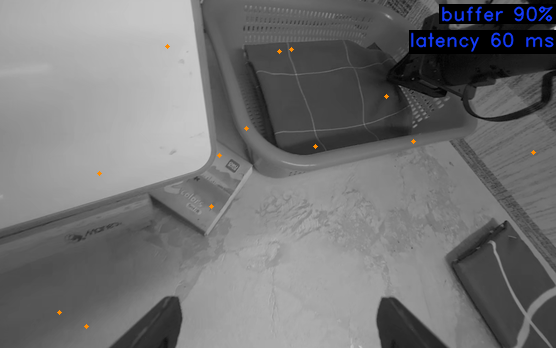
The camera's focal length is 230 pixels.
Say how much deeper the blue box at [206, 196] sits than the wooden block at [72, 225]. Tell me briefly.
It's 8.0 centimetres farther away.

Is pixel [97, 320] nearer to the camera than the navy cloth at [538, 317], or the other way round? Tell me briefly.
Pixel [97, 320].

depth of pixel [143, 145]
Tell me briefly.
Roughly 18.1 centimetres.

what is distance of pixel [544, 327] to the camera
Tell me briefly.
Looks like 30.8 centimetres.

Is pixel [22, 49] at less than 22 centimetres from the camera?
yes

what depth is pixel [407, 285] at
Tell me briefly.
Depth: 28.8 centimetres.

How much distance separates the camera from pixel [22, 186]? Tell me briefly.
The camera is 15.5 centimetres from pixel [22, 186].

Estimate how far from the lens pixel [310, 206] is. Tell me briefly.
I'd estimate 30.0 centimetres.

